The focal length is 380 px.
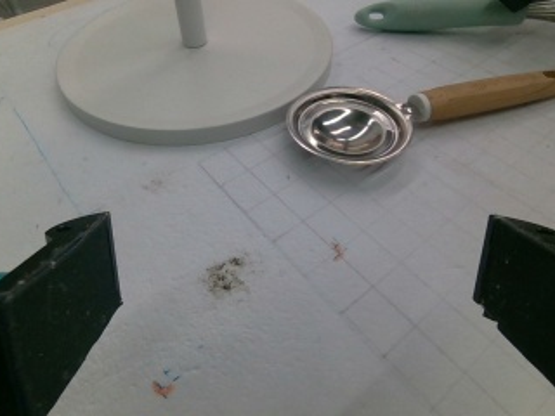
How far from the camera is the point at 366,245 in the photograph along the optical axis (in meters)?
0.19

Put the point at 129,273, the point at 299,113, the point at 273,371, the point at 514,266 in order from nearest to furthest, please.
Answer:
1. the point at 514,266
2. the point at 273,371
3. the point at 129,273
4. the point at 299,113

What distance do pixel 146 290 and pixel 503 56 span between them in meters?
0.31

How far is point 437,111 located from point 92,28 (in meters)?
0.28

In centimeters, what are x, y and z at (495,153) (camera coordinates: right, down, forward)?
(12.9, -3.2, 22.8)

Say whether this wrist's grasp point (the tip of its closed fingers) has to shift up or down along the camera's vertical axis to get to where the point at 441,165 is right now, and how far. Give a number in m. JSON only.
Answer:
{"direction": "up", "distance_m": 0.032}

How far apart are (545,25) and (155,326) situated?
0.38 meters

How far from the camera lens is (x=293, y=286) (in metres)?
0.17

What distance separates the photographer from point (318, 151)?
0.21m

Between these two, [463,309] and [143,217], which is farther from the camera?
[143,217]

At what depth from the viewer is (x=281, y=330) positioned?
0.16 meters

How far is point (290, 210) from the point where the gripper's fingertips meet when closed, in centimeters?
8.7

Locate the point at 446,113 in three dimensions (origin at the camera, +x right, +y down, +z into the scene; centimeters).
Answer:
(10.2, -5.7, 23.2)

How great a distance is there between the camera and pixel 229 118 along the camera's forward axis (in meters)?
0.23

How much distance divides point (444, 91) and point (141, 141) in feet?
0.62

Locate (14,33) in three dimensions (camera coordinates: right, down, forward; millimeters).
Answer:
(-237, -157, 324)

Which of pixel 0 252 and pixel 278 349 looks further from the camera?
pixel 0 252

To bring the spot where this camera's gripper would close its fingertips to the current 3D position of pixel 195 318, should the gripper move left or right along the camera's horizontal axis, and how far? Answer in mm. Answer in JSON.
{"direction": "left", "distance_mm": 40}

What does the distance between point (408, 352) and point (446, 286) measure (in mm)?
38

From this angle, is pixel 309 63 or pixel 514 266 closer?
pixel 514 266

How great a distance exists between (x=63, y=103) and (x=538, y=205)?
0.30 meters

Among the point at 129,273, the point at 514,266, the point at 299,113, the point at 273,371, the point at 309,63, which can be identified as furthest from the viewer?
the point at 309,63

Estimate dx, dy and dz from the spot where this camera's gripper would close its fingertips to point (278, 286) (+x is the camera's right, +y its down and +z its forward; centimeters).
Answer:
(-0.4, 2.9, 5.9)

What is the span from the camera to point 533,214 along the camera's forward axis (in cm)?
20.1

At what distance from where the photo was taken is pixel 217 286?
173 millimetres

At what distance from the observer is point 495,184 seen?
21.3 centimetres

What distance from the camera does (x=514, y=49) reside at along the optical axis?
0.989 ft
